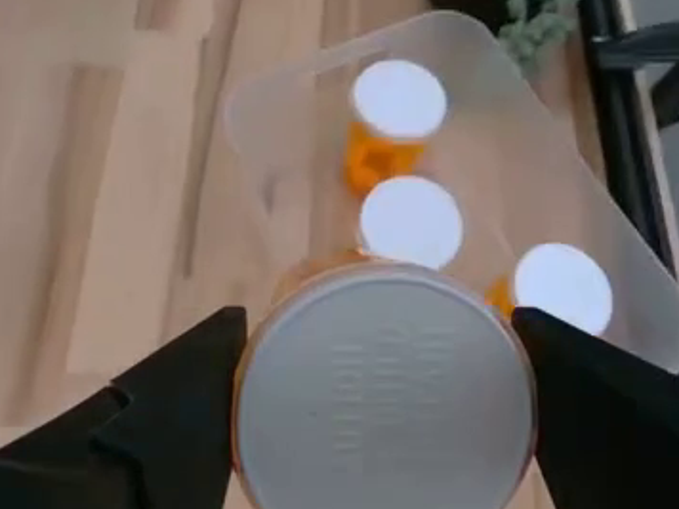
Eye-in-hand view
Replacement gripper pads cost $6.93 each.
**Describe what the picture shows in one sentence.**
A black gripper holds a white-capped container over a wooden surface, with three more white-capped orange bottles in a translucent bin behind it.

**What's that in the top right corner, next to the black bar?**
Some grey-green foliage

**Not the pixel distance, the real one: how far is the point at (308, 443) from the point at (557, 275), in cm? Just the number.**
20

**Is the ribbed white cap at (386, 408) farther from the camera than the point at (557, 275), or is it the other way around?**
point at (557, 275)

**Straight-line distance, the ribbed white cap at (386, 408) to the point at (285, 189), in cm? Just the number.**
26

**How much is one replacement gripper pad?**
One replacement pad costs $6.93.

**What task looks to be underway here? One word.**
Sorting

